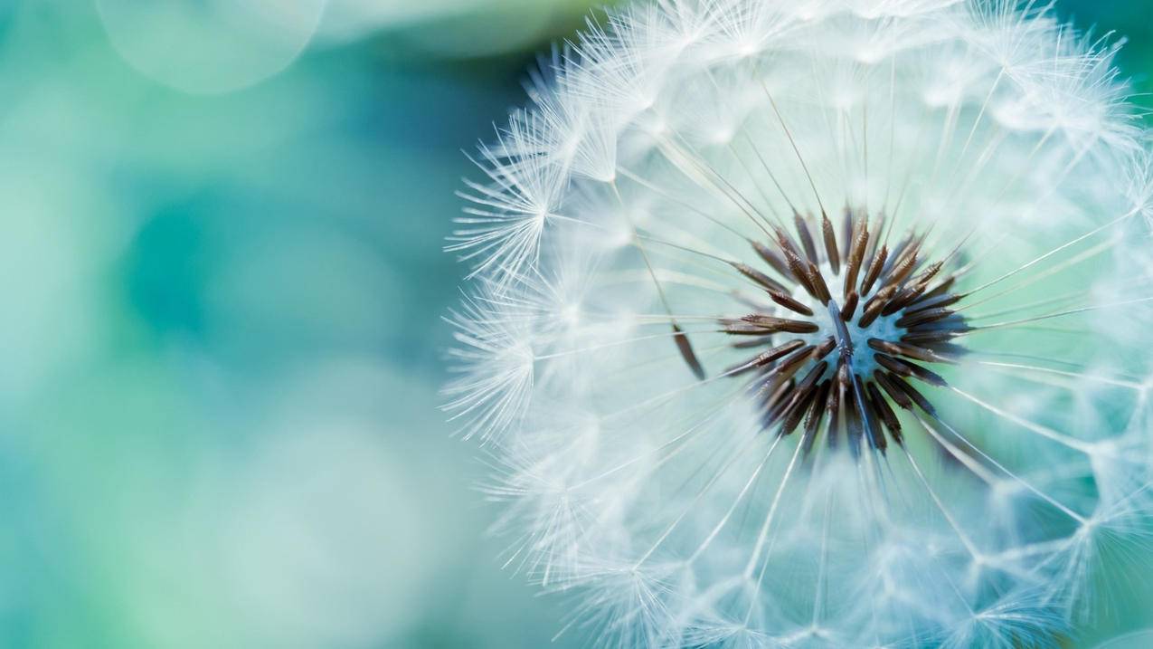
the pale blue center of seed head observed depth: 60mm
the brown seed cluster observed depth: 58mm
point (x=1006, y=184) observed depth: 61mm
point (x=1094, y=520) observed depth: 54mm
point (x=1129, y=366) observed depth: 57mm
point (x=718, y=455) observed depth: 63mm
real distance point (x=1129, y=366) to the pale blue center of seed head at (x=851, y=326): 13mm
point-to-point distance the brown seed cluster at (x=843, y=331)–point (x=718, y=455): 10mm
